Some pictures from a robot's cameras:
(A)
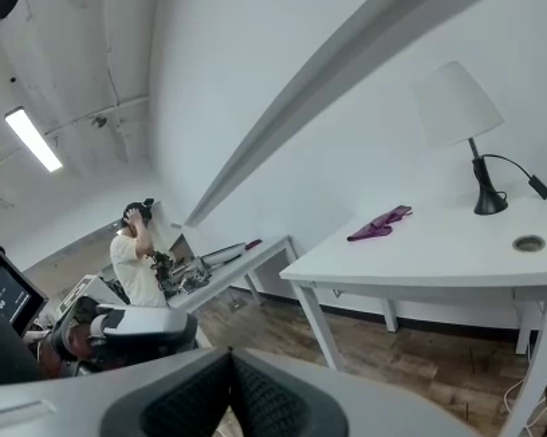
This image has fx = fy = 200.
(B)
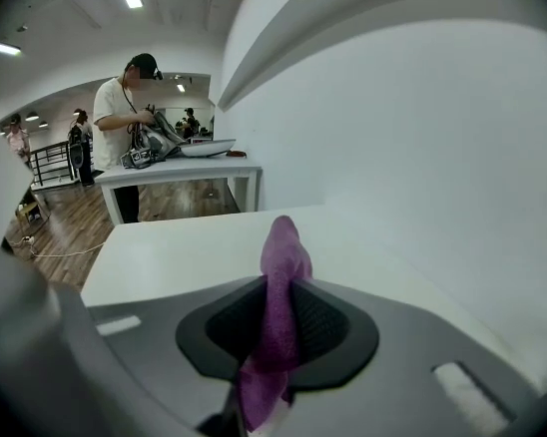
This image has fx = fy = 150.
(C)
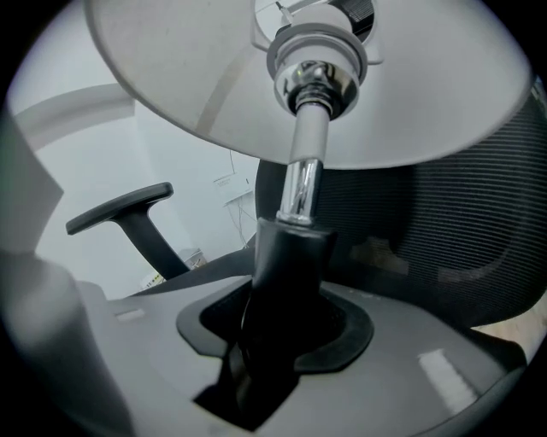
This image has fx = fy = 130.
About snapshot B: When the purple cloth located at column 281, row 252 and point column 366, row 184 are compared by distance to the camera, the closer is the purple cloth located at column 281, row 252.
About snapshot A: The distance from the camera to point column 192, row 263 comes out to 1.43 m.
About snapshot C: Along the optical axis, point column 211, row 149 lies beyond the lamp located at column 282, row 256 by 0.75 m.
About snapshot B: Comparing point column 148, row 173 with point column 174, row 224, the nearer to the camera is point column 174, row 224.
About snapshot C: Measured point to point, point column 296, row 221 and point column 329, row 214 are 0.12 m apart.
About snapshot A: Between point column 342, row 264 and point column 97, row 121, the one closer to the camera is point column 342, row 264.
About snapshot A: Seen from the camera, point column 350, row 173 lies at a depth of 1.03 m.
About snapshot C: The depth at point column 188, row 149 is 0.71 m.
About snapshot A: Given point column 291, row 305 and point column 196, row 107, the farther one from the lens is point column 291, row 305.
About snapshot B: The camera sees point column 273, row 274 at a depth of 0.10 m.
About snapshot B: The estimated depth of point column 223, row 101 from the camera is 1.88 m.
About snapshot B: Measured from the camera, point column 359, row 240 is 0.32 m away.
